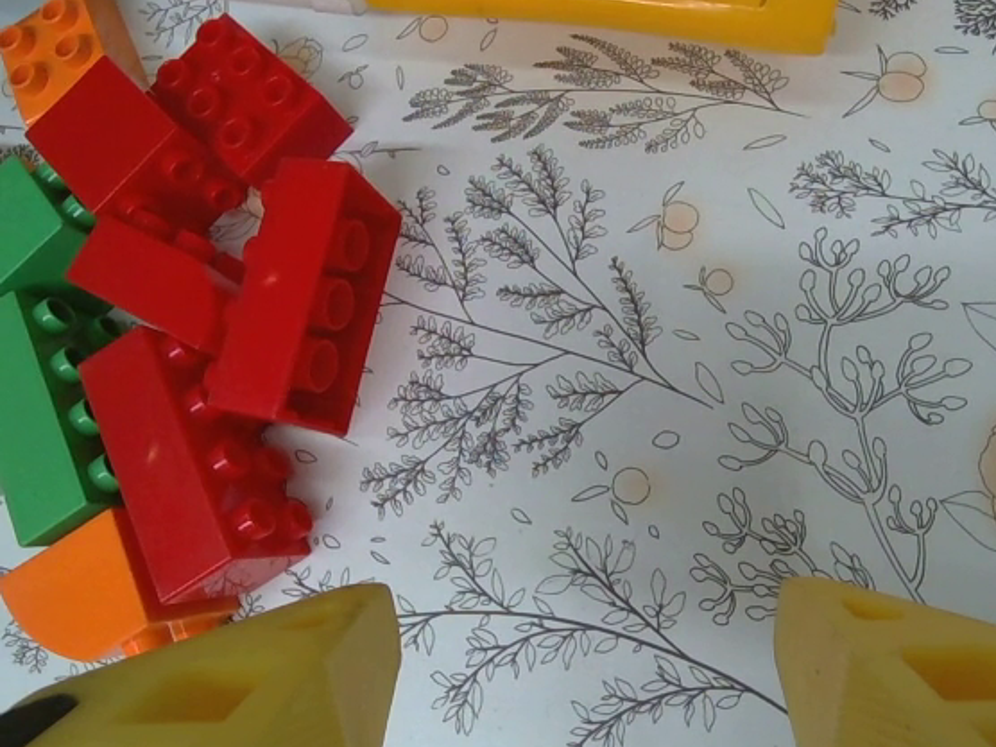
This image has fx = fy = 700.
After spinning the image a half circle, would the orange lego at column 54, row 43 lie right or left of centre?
right
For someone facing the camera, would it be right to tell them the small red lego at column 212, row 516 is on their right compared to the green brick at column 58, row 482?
no
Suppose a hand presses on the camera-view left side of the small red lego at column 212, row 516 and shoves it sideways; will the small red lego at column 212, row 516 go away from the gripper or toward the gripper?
toward the gripper
